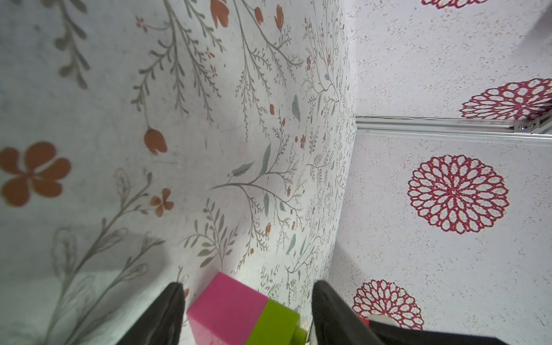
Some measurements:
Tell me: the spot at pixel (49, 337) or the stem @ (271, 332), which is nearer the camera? The spot at pixel (49, 337)
